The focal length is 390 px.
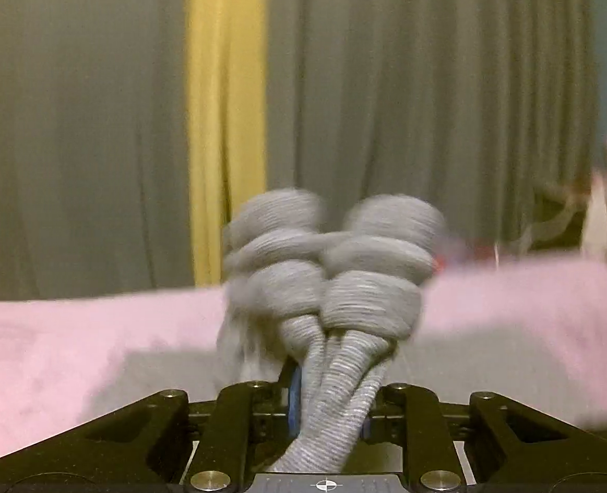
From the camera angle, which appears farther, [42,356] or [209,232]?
[209,232]

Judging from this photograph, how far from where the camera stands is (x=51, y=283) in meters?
1.10

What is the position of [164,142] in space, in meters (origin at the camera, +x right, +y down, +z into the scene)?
(-0.409, -0.307, 1.083)

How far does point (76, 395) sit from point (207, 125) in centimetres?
93.7

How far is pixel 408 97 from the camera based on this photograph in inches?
47.70

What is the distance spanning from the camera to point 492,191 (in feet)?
4.51

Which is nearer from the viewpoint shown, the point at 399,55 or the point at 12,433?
the point at 12,433

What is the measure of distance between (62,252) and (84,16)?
2.404 ft

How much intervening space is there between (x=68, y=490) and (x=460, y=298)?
0.50 m

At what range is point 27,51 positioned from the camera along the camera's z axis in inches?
34.64

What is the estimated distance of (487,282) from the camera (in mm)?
536

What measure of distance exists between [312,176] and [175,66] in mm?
543

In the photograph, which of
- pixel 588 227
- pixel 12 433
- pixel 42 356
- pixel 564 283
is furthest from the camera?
pixel 588 227

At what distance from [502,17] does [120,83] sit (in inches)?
51.45

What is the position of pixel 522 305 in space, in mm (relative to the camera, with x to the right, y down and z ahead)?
(285, 74, 454)

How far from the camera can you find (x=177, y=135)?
1.08 metres

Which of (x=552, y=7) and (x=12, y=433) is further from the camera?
(x=552, y=7)

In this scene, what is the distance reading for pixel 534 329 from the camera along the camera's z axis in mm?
395

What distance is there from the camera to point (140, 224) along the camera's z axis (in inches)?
44.65

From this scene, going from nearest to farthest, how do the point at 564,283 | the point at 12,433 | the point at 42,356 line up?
the point at 12,433, the point at 42,356, the point at 564,283

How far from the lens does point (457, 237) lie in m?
1.36

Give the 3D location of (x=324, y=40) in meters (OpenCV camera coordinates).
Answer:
(0.055, -0.629, 1.084)

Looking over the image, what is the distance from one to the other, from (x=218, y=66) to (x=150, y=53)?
8.20 inches
